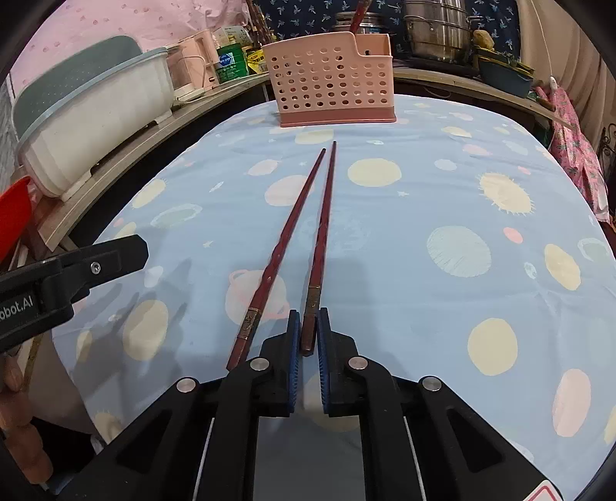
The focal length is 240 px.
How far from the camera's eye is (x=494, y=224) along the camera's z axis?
14.7 cm

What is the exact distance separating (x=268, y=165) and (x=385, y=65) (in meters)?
0.220

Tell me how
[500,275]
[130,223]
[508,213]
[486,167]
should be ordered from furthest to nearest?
1. [130,223]
2. [486,167]
3. [508,213]
4. [500,275]

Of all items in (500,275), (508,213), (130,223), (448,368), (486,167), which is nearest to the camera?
(448,368)

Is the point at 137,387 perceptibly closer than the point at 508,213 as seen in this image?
Yes

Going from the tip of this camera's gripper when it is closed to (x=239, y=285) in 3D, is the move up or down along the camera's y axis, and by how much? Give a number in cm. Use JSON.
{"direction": "up", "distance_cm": 1.9}

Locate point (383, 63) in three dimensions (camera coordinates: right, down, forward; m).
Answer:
(0.101, -0.267, 0.232)

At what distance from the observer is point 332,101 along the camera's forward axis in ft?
0.968

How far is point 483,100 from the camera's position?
0.514 metres

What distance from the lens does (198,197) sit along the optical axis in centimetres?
24.2

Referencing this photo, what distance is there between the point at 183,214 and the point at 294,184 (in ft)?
0.406

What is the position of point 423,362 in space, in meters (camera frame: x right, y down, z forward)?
(0.058, 0.052, 0.103)

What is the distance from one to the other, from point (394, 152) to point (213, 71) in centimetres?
80.6

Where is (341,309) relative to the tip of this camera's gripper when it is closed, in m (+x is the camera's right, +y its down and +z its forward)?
(0.017, -0.008, 0.002)

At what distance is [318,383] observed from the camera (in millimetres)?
107

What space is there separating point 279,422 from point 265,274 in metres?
0.092

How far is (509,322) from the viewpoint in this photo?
0.100 metres

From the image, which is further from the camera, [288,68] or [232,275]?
[288,68]

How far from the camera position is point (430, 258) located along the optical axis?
141 mm

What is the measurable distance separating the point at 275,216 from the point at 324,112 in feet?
0.738

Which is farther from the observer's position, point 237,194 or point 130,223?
point 130,223

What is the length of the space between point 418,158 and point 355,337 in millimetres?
199

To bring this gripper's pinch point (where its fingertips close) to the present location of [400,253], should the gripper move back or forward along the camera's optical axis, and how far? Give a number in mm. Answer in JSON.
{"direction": "forward", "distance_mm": 19}

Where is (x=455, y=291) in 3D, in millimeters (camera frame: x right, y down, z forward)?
(87, 19, 123)

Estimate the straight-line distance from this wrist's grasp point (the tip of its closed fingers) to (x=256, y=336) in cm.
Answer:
3.2

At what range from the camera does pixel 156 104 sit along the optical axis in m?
0.365

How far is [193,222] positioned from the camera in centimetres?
21.3
